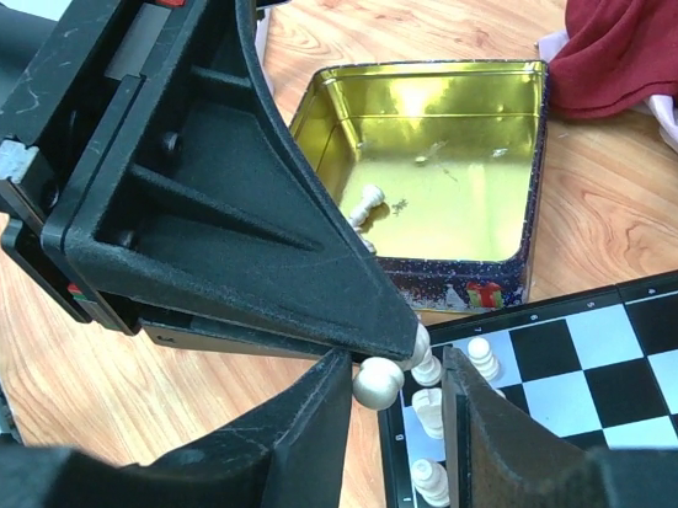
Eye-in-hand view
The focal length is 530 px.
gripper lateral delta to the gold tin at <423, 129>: Right: 1.0 cm.
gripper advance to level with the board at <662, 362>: 6.4 cm.
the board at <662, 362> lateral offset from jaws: Right: 12.9 cm.
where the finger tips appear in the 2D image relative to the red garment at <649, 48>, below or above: Below.
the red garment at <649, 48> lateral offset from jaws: Right: 14.7 cm.
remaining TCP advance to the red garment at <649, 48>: 24.1 cm.
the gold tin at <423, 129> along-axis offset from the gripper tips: 27.7 cm.
